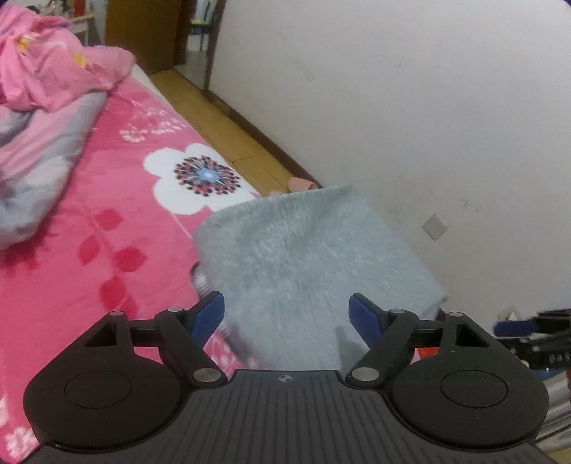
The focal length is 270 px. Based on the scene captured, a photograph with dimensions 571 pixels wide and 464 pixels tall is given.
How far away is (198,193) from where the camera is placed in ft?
1.64

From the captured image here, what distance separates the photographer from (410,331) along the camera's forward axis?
8.3 centimetres

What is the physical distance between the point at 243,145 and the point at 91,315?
4.400ft

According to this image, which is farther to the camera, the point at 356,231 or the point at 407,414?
the point at 356,231

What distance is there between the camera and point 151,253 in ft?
1.29

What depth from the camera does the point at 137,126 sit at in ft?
1.90

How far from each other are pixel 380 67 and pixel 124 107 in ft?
2.94

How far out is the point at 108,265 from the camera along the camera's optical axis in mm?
358

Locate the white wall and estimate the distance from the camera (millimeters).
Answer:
(428, 107), 769 millimeters

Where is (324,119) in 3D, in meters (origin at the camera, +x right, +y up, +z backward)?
(0.177, 0.523, -1.138)

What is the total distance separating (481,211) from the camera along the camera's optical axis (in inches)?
30.23

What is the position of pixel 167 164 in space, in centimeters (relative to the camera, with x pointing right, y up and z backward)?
(-25.4, 14.9, -52.5)

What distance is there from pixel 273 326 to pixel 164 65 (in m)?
2.64

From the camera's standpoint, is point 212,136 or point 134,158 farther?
point 212,136

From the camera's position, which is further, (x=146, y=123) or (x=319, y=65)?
(x=319, y=65)

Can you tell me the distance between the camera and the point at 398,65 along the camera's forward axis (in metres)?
0.77

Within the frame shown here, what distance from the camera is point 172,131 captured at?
0.61 m

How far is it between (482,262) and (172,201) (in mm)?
1045
